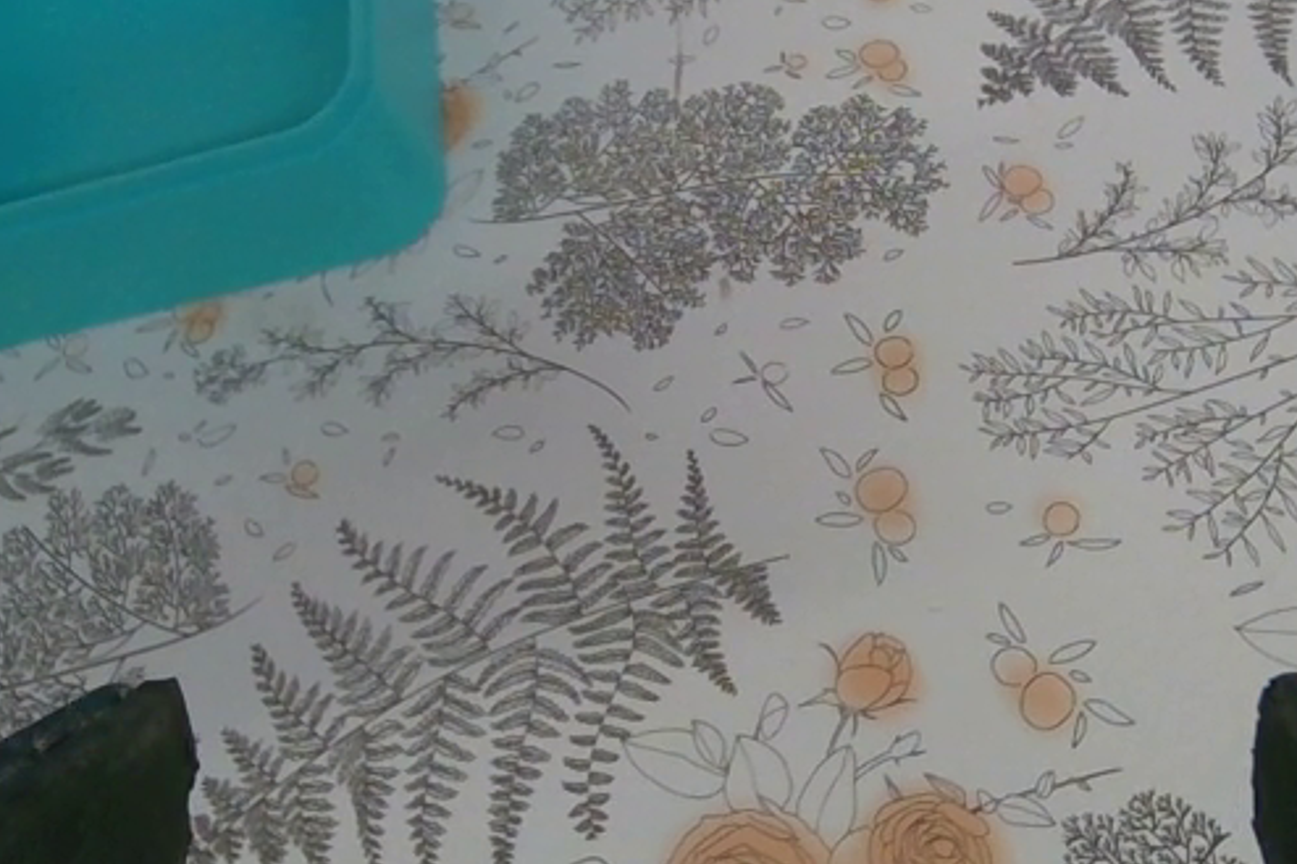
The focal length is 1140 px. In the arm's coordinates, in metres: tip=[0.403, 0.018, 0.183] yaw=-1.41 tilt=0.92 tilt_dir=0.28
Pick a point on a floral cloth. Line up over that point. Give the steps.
Floral cloth: pixel (1111, 85)
Spot straight below the gripper: (848, 845)
Offset right in the picture ~ 0.086 m
Offset up in the picture ~ 0.192 m
Picture right, in the arm's axes = (cos(yaw), sin(yaw)) = (cos(-1.41), sin(-1.41)) = (0.160, -0.987)
Picture up, in the arm's axes = (-sin(yaw), cos(yaw)) = (0.987, 0.160)
Move = offset right * picture right + offset up * picture up = 0.086 * (0.160, -0.987) + 0.192 * (0.987, 0.160) = (0.203, -0.054) m
Target = tip + move = (0.403, 0.018) + (0.203, -0.054) = (0.606, -0.036) m
Distance to move = sqrt(0.203**2 + (-0.054)**2) = 0.210 m
Already lined up (within 0.02 m)? 0.210 >= 0.02, so no
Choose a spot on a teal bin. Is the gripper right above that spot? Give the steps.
Teal bin: pixel (98, 124)
Spot straight below the gripper: (848, 845)
Offset right in the picture ~ -0.233 m
Offset up in the picture ~ 0.222 m
Picture right, in the arm's axes = (cos(yaw), sin(yaw)) = (cos(-1.41), sin(-1.41)) = (0.160, -0.987)
Picture up, in the arm's axes = (-sin(yaw), cos(yaw)) = (0.987, 0.160)
Move = offset right * picture right + offset up * picture up = -0.233 * (0.160, -0.987) + 0.222 * (0.987, 0.160) = (0.182, 0.265) m
Target = tip + move = (0.403, 0.018) + (0.182, 0.265) = (0.585, 0.283) m
Distance to move = sqrt(0.182**2 + 0.265**2) = 0.321 m
Lined up (within 0.02 m)? 0.321 >= 0.02, so no
